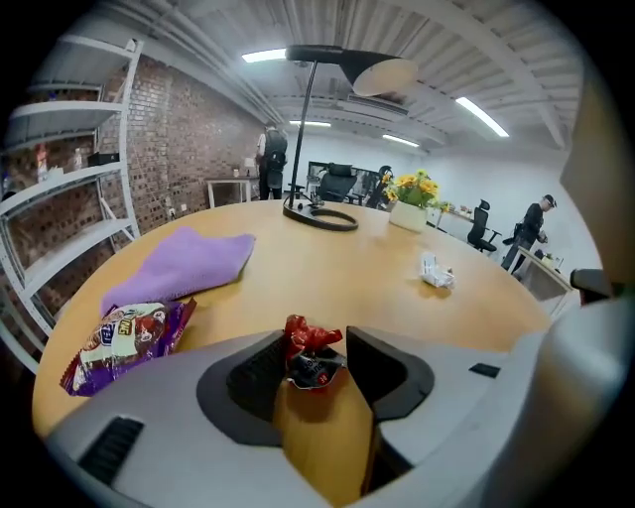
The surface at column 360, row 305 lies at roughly fifteen centimetres from the camera.
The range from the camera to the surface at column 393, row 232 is thirty-eight centimetres.
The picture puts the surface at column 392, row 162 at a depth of four hundred sixty-three centimetres.
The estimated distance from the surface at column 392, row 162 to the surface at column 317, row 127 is two hundred eighty-nine centimetres.
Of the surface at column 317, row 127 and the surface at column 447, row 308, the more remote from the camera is the surface at column 317, row 127.
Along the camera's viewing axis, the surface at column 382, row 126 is three hundred seventy-one centimetres out.
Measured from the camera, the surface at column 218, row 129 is two hundred centimetres away.
